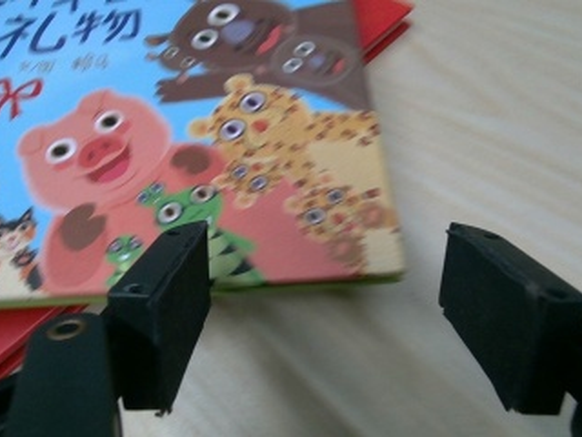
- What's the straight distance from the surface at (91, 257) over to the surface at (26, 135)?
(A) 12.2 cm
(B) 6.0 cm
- (B) 6.0 cm
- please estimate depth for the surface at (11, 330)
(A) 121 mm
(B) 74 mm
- (A) 121 mm
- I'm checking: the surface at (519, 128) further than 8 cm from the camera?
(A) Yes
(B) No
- (A) Yes
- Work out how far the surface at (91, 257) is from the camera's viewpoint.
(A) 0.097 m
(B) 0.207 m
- (A) 0.097 m
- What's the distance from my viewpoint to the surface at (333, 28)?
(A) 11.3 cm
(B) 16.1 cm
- (B) 16.1 cm
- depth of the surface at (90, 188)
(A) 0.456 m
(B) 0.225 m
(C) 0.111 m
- (C) 0.111 m
